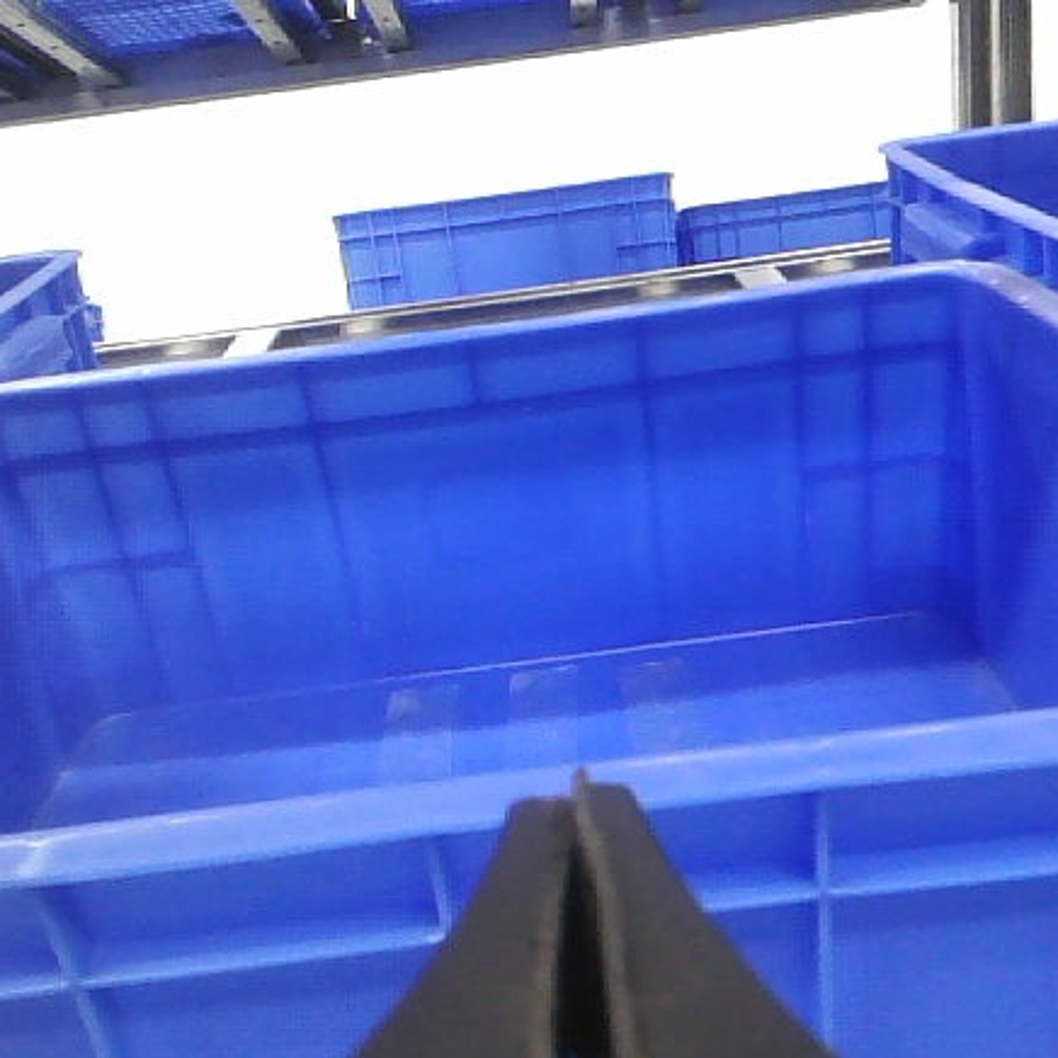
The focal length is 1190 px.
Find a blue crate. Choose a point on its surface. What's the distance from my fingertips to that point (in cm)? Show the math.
Where the fingertips would meet: at (581, 882), depth ≈ 11.7 cm
Blue crate: at (598, 229), depth ≈ 150.3 cm
Ahead = object depth - fingertip depth = 150.3 - 11.7 = 138.6 cm
Right of the fingertips ≈ 5.6 cm
Down from the fingertips ≈ -44.0 cm
Straight-line distance = √(ahead² + right² + down²) = √(138.6² + 5.6² + (-44.0)²) = 145.5 cm
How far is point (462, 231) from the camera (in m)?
1.502
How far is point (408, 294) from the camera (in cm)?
152.2
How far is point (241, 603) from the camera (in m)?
0.531
